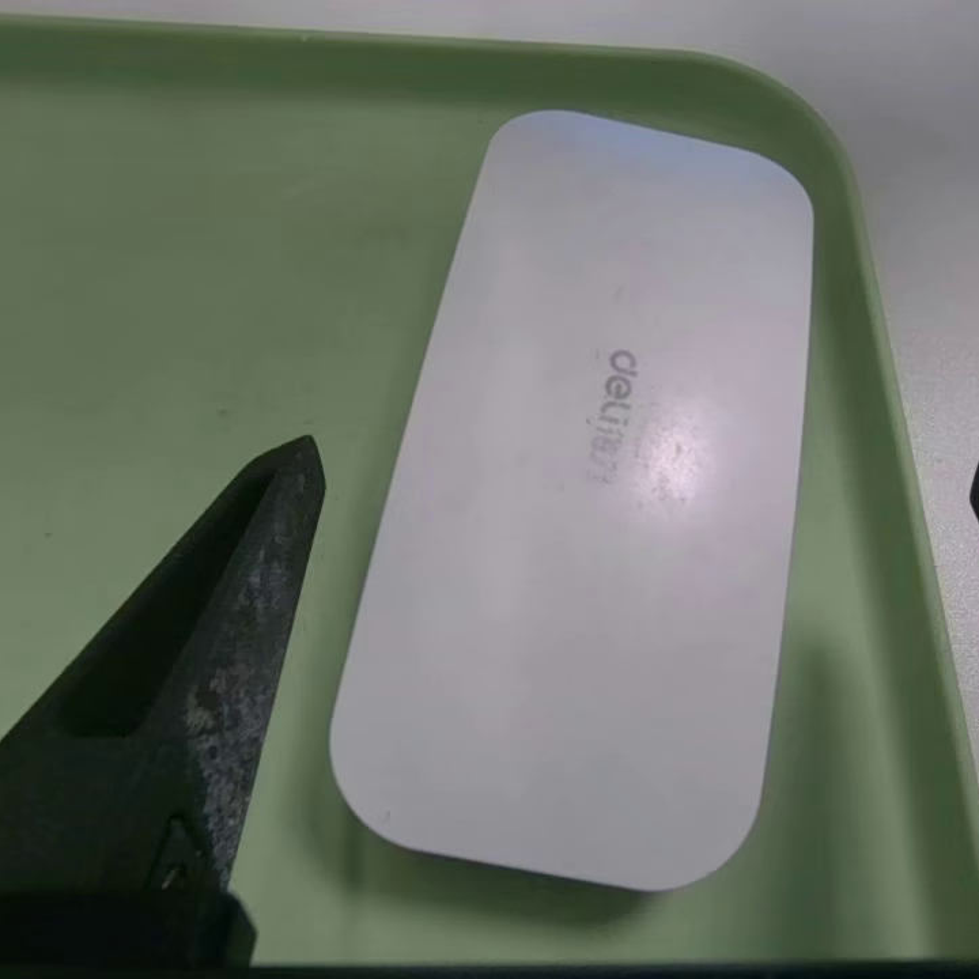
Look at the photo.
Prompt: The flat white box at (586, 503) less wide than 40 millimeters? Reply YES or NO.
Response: NO

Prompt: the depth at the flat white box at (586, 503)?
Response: Maybe 129 millimeters.

